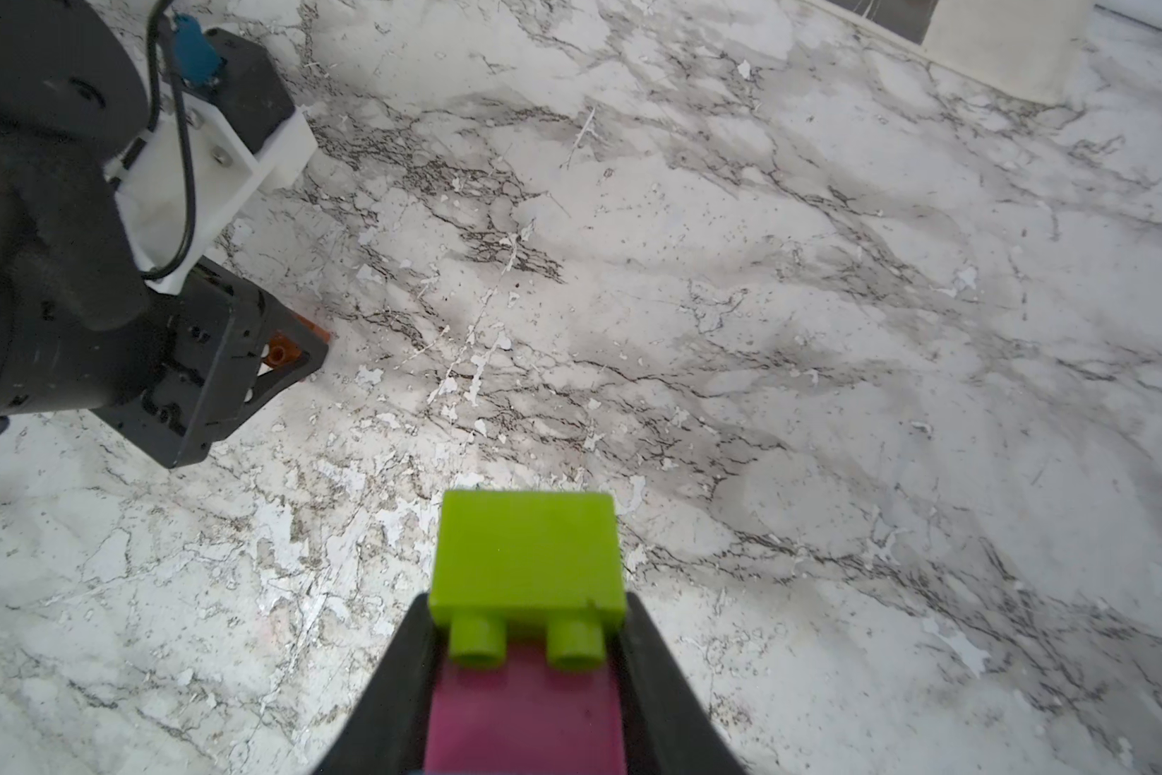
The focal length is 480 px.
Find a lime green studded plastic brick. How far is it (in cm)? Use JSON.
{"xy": [526, 558], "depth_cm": 8.0}
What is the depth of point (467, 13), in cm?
33.4
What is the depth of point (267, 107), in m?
0.181
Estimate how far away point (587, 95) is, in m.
0.316
